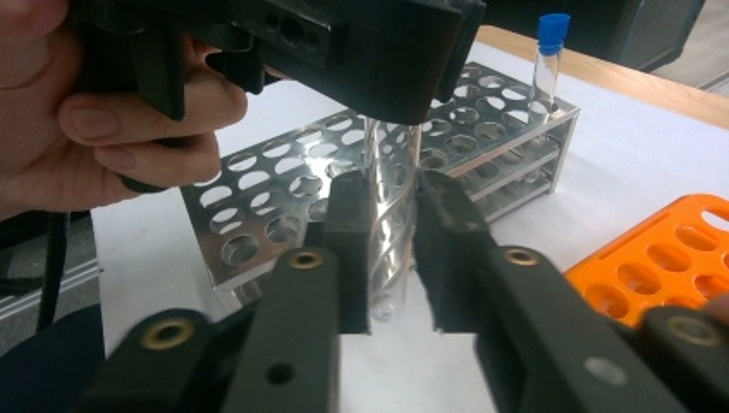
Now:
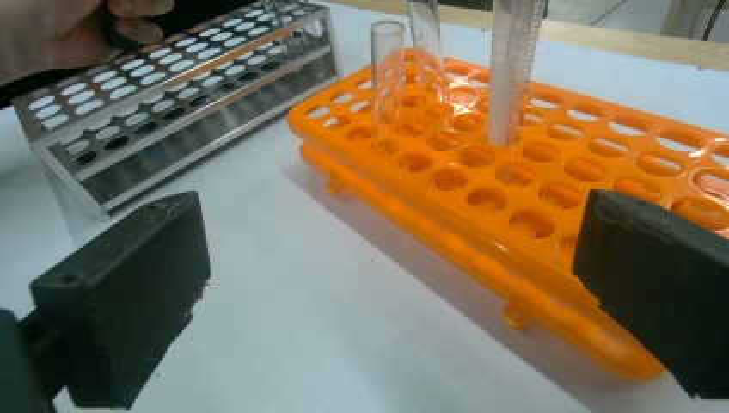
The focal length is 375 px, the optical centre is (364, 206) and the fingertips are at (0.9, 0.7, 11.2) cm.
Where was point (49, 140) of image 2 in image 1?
[237, 283]
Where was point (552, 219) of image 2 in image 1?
out of view
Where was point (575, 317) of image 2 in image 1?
out of view
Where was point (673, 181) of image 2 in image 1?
out of view
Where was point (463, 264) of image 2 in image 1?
out of view
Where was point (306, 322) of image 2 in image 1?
out of view
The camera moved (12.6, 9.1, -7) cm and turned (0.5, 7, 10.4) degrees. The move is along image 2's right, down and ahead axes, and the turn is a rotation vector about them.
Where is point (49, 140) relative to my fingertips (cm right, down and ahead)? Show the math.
Same point in image 1: (237, 283)
Lens distortion: small
Corrected for the turn = (237, 283) rotated by (-0.5, -7, -10.4) degrees = (201, 317)
Disparity in y = 317 - 140 = 177 px
Pixels from centre = 317 - 206 = 111 px
Depth = (focal length × move down - pixels from centre × move ahead) / disparity = (375 × 9.1 - 111 × (-7)) / 177 = (3412.5 - (-777)) / 177 = 4189.5 / 177 = 23.7 cm
Right of the camera ≈ -20.1 cm
Down from the camera ≈ -4.2 cm
Offset = (right, down, depth) - fingertips = (-20.1, -4.2, 23.7) - (0.9, 0.7, 11.2) = (-21.0, -4.9, 12.5) cm
Would the fingertips close on that exact spot? no
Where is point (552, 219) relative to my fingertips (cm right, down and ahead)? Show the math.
Same point in image 1: out of view, so can't triangulate
Depth by eye ≈ 15.7 cm
Right of the camera = (x - centre x) × depth / focal length = (552 - 364) × 15.7 / 375 = 7.9 cm
Down from the camera = (y - centre y) × depth / focal length = (219 - 206) × 15.7 / 375 = 0.5 cm
Offset = (right, down, depth) - fingertips = (7.9, 0.5, 15.7) - (0.9, 0.7, 11.2) = (7.0, -0.2, 4.5) cm
Would the fingertips close on that exact spot? no
